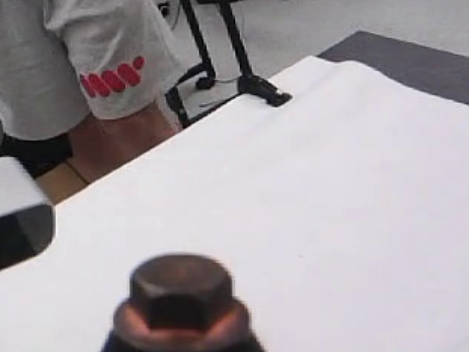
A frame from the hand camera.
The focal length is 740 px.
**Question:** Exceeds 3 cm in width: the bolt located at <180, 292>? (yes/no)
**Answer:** no

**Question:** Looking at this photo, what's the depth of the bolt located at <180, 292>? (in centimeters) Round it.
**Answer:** 10 cm

